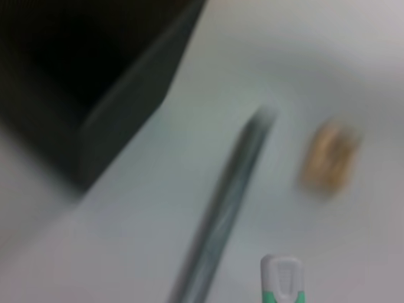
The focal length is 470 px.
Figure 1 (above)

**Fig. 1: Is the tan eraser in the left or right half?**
right

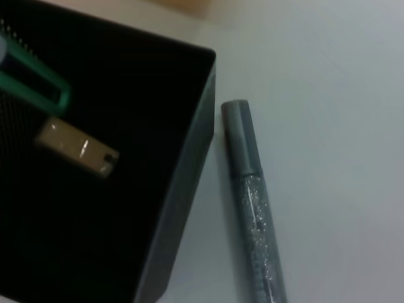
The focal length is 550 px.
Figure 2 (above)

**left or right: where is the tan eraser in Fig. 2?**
left

